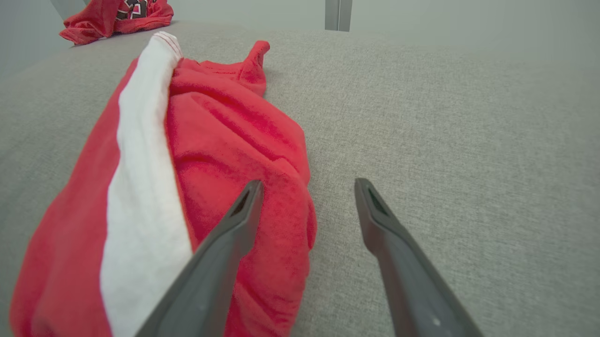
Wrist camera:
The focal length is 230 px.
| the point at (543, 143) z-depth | 17.4 centimetres. |
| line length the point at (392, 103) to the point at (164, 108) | 18.2 centimetres. |
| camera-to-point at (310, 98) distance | 22.1 centimetres. |
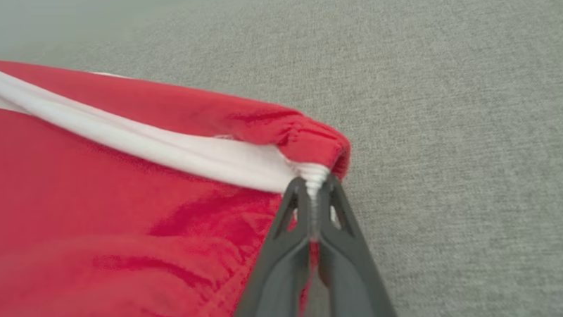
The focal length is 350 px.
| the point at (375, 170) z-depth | 14.0 centimetres. |
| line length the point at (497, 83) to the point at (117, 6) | 72.5 centimetres. |
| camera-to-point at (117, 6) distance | 68.6 centimetres. |
